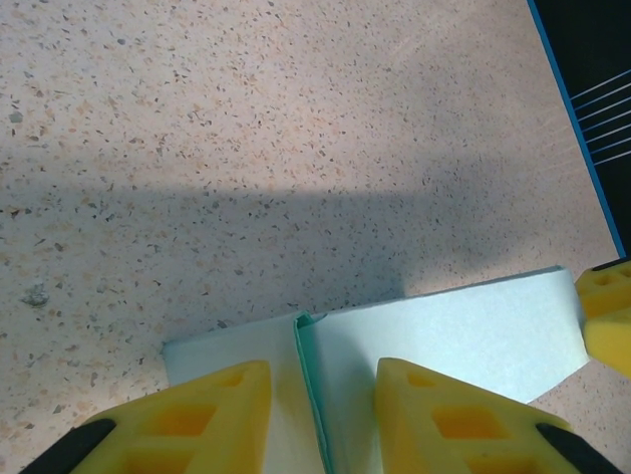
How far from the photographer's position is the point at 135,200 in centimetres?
17.2

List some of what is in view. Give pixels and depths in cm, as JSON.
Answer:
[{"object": "paper box", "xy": [447, 333], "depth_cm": 11.4}]

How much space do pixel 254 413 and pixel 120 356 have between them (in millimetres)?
102

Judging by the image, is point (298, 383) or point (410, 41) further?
point (410, 41)

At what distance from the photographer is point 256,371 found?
83 millimetres

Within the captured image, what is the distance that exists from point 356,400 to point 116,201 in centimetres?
13.4

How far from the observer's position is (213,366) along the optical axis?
0.409 feet

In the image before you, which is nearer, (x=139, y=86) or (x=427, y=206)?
(x=139, y=86)

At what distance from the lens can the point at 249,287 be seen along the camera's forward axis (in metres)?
0.193

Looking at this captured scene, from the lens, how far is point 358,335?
0.094m

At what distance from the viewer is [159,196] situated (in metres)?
0.178

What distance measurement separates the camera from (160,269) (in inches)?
6.71

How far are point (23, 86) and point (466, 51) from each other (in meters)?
0.403

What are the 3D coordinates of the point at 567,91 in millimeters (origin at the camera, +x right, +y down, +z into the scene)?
(394, -227, 604)

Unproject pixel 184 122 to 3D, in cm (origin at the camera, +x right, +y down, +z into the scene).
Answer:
(-6.6, -5.8, 19.5)

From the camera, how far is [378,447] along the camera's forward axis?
8.8 cm

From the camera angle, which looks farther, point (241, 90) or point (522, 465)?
point (241, 90)

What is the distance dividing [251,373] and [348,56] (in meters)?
0.266
